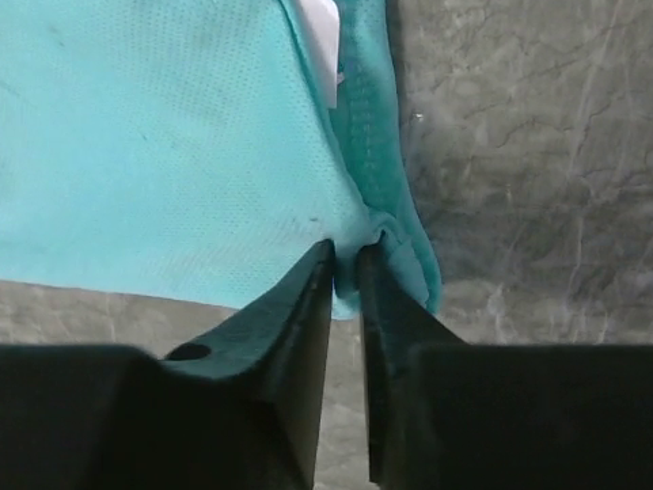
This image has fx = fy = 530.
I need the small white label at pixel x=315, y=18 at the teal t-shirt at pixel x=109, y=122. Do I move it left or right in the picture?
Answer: left
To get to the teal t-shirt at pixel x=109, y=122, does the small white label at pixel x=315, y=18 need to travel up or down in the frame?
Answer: down
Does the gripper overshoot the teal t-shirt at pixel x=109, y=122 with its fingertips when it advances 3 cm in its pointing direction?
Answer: no
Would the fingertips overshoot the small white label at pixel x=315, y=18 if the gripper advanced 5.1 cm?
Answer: yes
